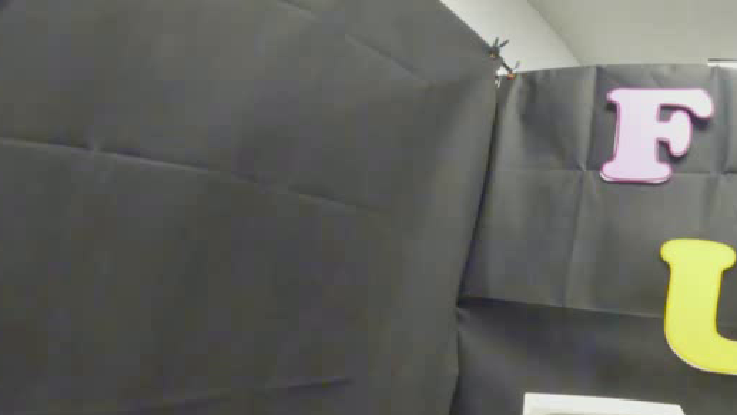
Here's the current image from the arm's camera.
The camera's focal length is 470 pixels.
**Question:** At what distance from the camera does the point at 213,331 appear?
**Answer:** The depth is 74.6 centimeters.

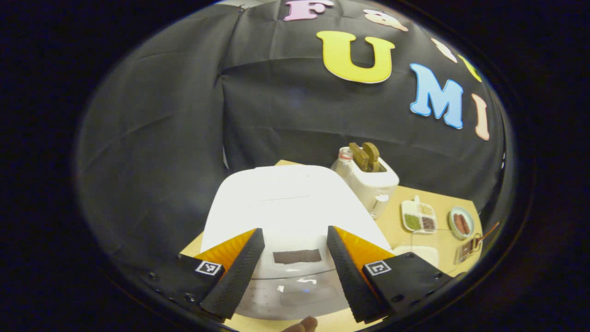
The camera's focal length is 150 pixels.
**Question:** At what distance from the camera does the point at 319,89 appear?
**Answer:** The depth is 55.5 centimeters.

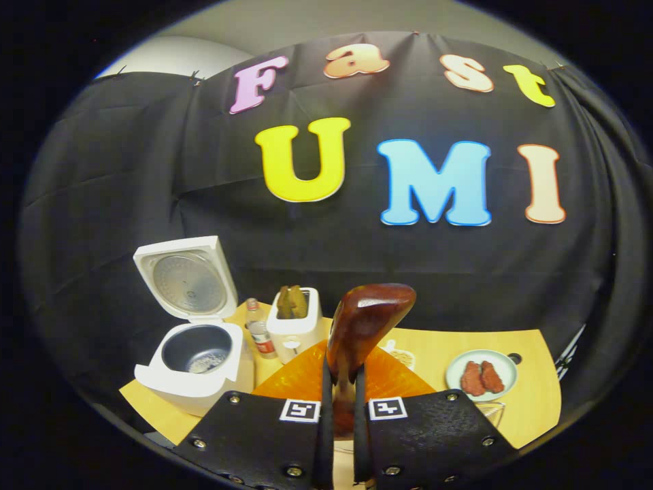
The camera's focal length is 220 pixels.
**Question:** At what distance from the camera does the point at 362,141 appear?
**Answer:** The depth is 58.4 centimeters.

